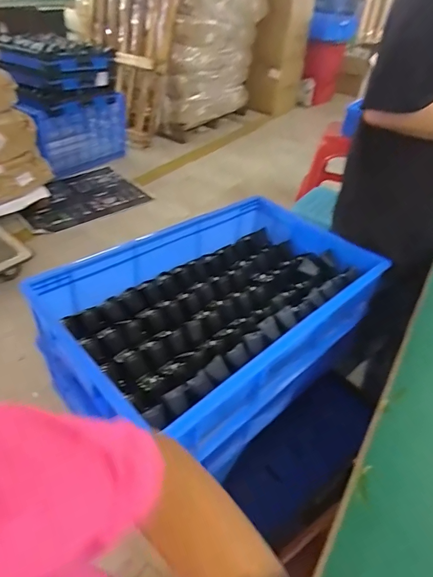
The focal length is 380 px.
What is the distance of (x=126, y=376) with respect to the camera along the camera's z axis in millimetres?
659

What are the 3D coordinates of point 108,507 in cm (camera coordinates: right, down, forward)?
(-6.8, 13.7, 23.9)

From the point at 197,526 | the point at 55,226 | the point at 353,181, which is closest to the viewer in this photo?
the point at 197,526

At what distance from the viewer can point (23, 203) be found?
2.02m

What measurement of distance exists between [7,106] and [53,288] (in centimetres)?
164.7

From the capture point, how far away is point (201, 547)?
23.6 centimetres

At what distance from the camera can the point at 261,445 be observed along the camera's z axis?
83.7 centimetres

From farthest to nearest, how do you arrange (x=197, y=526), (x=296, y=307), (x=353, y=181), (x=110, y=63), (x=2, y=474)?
(x=110, y=63)
(x=353, y=181)
(x=296, y=307)
(x=197, y=526)
(x=2, y=474)

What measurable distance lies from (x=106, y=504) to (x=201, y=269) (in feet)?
2.19

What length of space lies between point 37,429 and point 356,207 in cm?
86.0

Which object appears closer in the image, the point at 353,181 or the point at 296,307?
the point at 296,307

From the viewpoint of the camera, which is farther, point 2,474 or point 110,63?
point 110,63

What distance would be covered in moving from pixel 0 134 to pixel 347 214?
1.75 meters

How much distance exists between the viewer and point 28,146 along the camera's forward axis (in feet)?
6.41

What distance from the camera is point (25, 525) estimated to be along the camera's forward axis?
0.20m

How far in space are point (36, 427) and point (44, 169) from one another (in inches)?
84.02

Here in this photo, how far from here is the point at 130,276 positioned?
0.81 meters

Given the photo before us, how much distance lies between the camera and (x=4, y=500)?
190 millimetres

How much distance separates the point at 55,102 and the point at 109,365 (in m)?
1.99

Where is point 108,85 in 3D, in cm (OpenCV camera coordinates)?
(-67.1, -126.7, 238.4)

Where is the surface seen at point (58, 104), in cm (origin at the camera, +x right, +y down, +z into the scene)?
(-87.9, -102.4, 213.0)

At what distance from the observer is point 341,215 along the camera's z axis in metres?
0.93

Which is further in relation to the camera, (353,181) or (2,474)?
(353,181)
